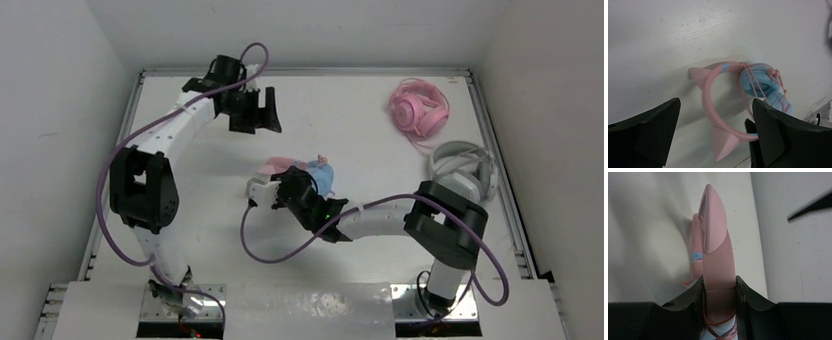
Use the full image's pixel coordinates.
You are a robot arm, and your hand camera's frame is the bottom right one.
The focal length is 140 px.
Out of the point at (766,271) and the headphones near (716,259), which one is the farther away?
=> The point at (766,271) is more distant.
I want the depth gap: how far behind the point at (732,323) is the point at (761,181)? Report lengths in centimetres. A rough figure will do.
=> I'd say 42 cm.
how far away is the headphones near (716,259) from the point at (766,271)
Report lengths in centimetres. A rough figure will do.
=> My estimate is 63 cm.
